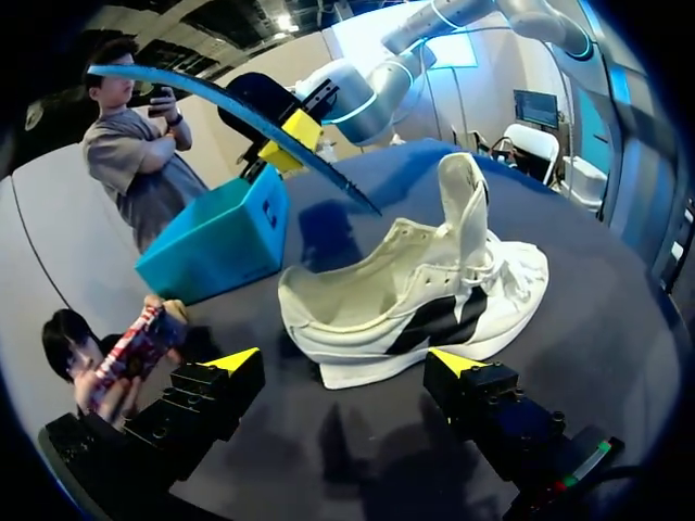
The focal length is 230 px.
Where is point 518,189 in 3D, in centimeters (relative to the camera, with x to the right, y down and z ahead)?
(39.2, -17.4, 39.1)

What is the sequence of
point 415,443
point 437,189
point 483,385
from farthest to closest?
point 437,189
point 415,443
point 483,385

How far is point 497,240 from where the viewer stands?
0.173m

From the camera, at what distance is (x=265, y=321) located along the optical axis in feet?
1.025

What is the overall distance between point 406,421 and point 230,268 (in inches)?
14.05

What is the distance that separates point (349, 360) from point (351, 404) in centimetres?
5.4

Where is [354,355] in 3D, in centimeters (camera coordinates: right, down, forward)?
(0.7, 7.2, 17.6)

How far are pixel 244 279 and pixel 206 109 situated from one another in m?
2.586

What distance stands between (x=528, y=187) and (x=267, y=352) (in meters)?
0.616

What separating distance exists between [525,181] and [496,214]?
0.680ft

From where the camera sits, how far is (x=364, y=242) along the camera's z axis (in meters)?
0.392

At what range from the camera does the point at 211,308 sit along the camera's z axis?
0.375 metres

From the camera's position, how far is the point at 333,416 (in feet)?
0.617

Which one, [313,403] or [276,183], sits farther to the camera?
[276,183]

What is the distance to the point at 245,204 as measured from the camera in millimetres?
322

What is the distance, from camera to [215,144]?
6.732 feet

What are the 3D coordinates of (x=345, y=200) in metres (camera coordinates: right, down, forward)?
(0.001, -0.162, 0.554)

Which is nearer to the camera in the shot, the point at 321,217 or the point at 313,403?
the point at 313,403

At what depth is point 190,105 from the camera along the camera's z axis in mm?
1588

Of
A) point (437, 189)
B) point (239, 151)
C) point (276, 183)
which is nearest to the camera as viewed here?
point (437, 189)

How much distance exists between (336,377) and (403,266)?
4.83 inches

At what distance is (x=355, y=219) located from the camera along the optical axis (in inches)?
18.24

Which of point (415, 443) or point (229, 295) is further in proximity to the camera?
point (229, 295)
